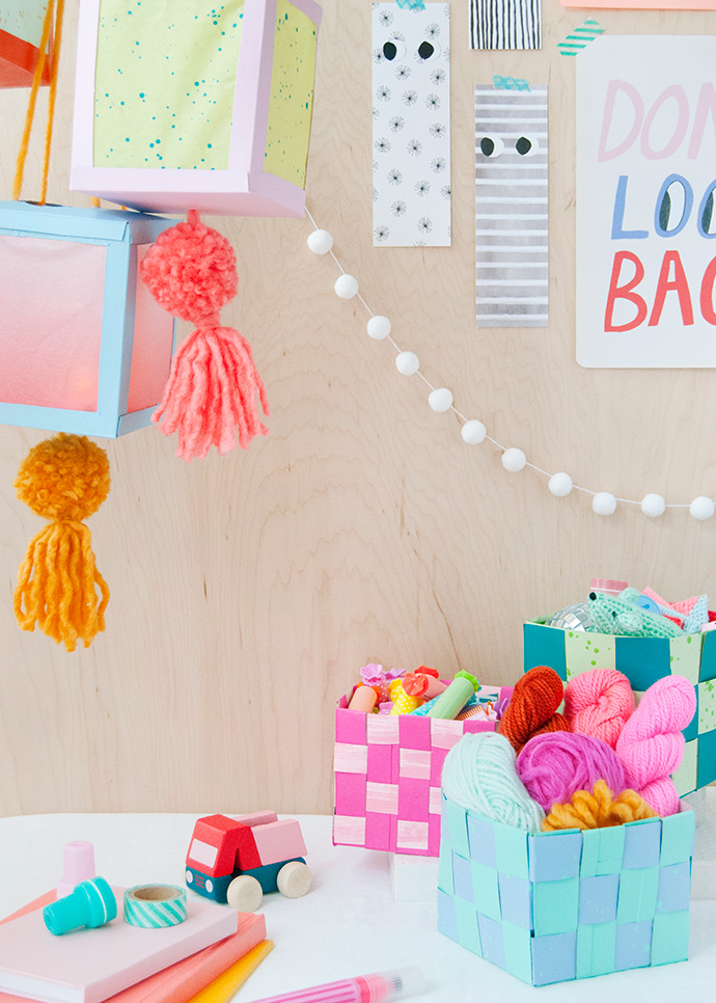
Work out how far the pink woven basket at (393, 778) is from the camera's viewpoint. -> It's roughly 43.2 in from the lens.
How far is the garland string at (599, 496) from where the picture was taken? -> 47.9 in from the camera.
